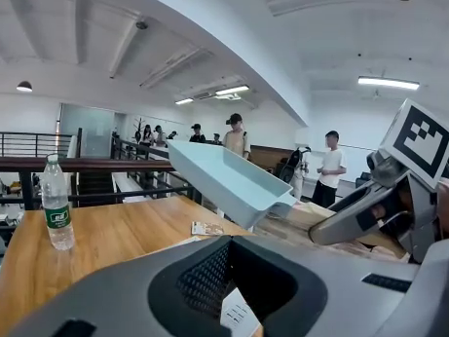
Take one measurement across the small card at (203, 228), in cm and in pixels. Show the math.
Actual size ≈ 15.2 cm
Opposite edges: (191, 227), (223, 230)
Apparent size = √((223 - 191)² + (230 - 227)²) = 32 px
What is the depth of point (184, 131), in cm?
653.5
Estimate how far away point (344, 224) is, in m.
0.120
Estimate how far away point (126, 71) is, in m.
4.134
